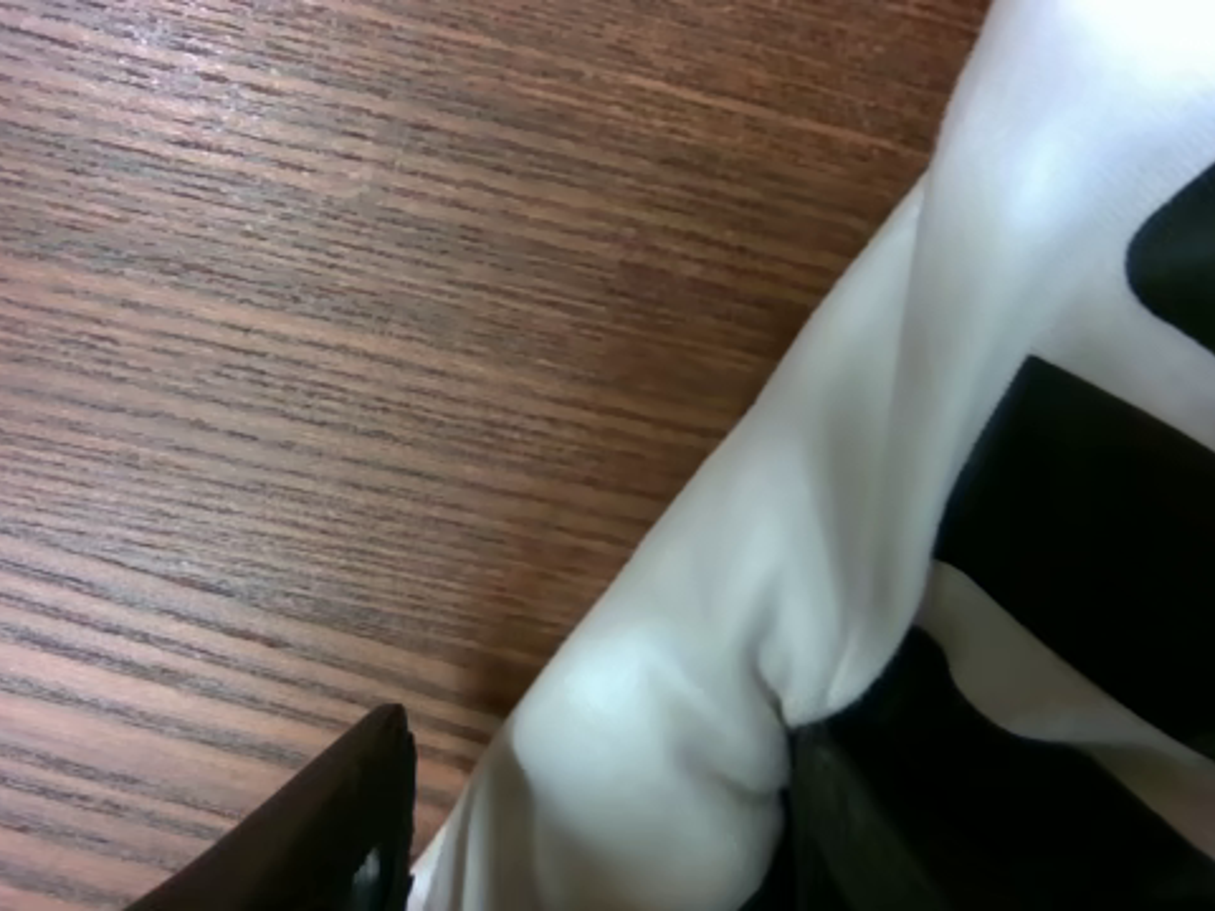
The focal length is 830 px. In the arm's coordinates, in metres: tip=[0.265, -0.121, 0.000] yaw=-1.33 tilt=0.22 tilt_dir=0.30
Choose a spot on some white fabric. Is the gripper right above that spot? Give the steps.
White fabric: at (737, 636)
Going straight down, the gripper lands at: (599, 747)
Error right in the image: about 0.015 m
Error up in the image: about 0.017 m
Image right, in the arm's axes = (cos(yaw), sin(yaw)) = (cos(-1.33), sin(-1.33)) = (0.238, -0.971)
Image up, in the arm's axes = (-sin(yaw), cos(yaw)) = (0.971, 0.238)
Move = error right * image right + error up * image up = 0.015 * (0.238, -0.971) + 0.017 * (0.971, 0.238) = (0.020, -0.011) m
Goal = tip + move = (0.265, -0.121) + (0.020, -0.011) = (0.285, -0.132) m
Length of the move = sqrt(0.020^2 + (-0.011)^2) = 0.023 m
Lined up (within 0.02 m)? 0.023 >= 0.02, so no
